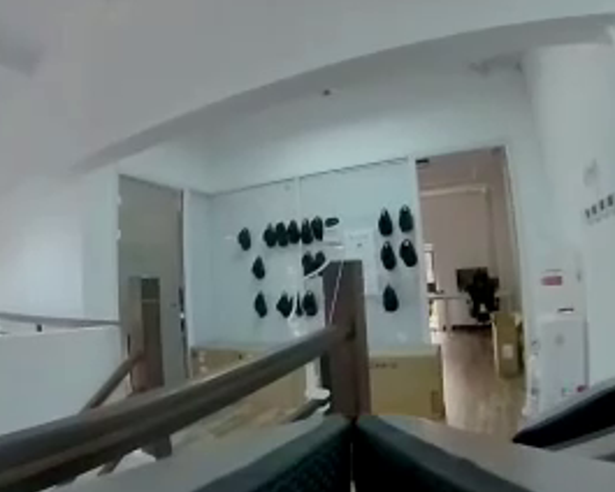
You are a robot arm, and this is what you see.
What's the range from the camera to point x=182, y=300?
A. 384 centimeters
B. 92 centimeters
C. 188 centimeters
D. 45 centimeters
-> A. 384 centimeters
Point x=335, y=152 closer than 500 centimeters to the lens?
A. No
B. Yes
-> B. Yes
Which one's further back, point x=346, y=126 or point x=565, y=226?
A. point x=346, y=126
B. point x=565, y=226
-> A. point x=346, y=126
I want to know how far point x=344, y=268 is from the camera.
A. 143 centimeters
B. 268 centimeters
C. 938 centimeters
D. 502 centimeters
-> A. 143 centimeters
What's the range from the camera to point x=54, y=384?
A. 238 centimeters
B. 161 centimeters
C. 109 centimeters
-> B. 161 centimeters
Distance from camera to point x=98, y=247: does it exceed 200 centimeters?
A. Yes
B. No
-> A. Yes
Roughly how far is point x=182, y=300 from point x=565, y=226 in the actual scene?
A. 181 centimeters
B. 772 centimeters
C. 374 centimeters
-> C. 374 centimeters
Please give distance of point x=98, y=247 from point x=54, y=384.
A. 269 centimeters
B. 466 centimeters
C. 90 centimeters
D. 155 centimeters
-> D. 155 centimeters
